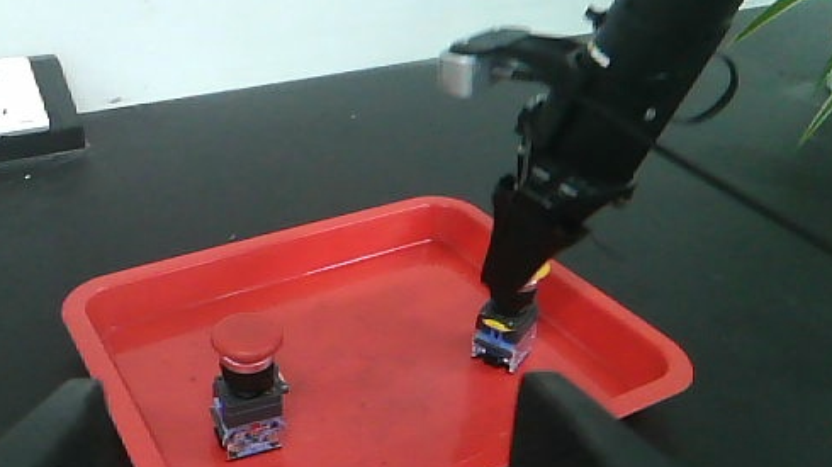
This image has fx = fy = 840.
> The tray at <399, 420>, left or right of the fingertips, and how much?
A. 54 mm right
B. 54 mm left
A. 54 mm right
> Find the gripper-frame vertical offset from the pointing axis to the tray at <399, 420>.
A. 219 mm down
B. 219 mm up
A. 219 mm down
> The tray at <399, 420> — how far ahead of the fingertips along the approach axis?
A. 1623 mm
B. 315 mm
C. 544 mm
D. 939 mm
B. 315 mm
